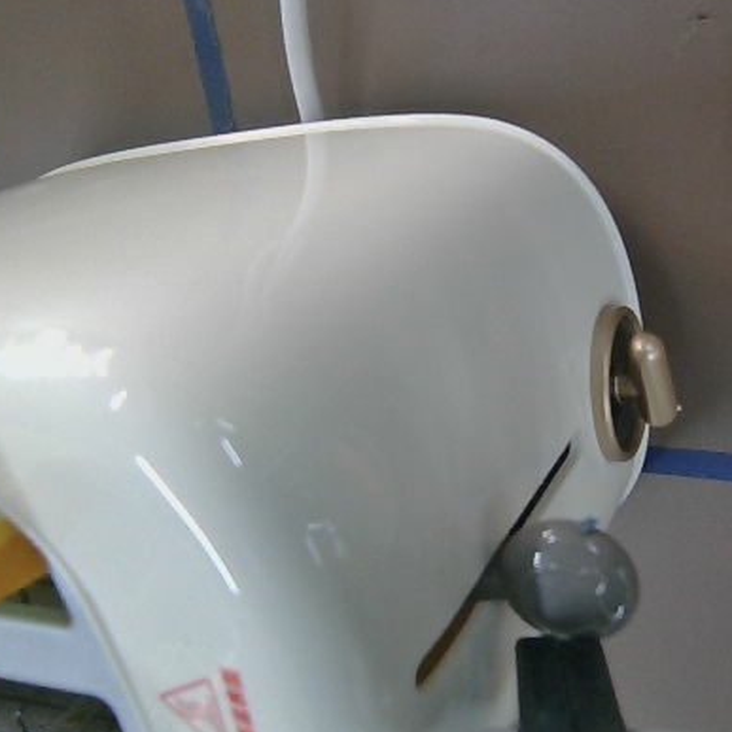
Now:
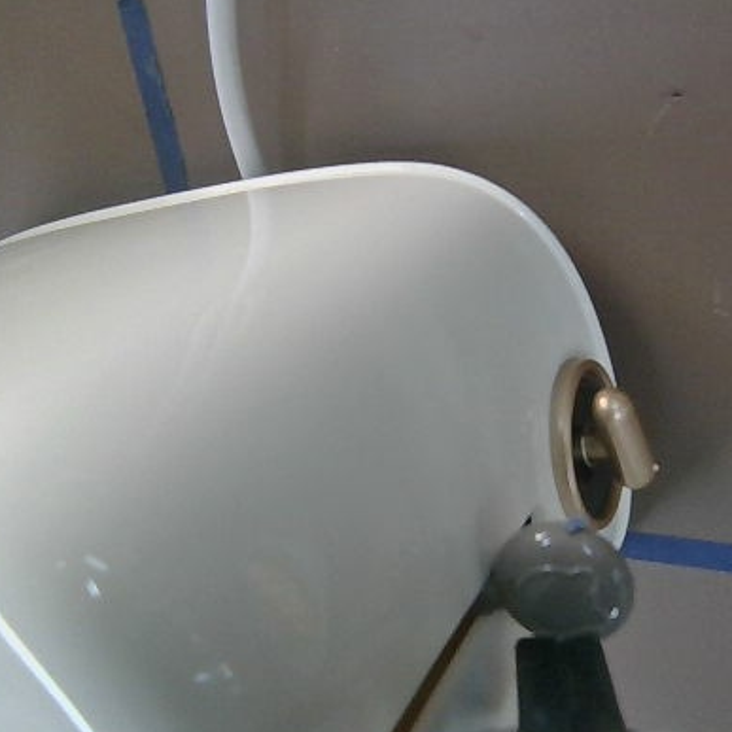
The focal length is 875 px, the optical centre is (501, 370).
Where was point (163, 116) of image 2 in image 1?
[212, 50]
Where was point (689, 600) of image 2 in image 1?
[705, 512]
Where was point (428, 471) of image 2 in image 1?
[480, 340]
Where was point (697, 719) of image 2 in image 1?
[710, 630]
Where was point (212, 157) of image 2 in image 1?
[258, 89]
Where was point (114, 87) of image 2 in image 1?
[165, 23]
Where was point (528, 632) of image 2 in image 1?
moved
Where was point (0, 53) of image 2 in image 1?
out of view
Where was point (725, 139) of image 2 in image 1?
out of view
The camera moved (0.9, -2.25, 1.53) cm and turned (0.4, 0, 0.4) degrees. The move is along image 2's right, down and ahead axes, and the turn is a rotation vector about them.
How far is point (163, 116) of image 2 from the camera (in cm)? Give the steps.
Same point in image 1: (212, 50)
Lens distortion: small
Corrected for the turn = (212, 50) rotated by (-0.4, 0, -0.4) degrees = (211, 59)
Shift in y = 59 - 116 = -57 px
Pixels from centre = 59 - 370 = -311 px
Depth = (focal length * move down - pixels from centre * move ahead) / shift = (875 * (-2.25) - (-311) * 1.53) / (-57) = (-1968.75 - (-475.83)) / (-57) = -1492.92 / (-57) = 26.2 cm
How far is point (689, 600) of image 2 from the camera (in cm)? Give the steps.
Same point in image 1: (705, 512)
Lens distortion: small
Corrected for the turn = (705, 512) rotated by (-0.4, 0, -0.4) degrees = (706, 517)
Shift in y = 517 - 600 = -83 px
Pixels from centre = 517 - 370 = 147 px
Depth = (focal length * move down - pixels from centre * move ahead) / shift = (875 * (-2.25) - 147 * 1.53) / (-83) = (-1968.75 - 224.91) / (-83) = -2193.66 / (-83) = 26.4 cm
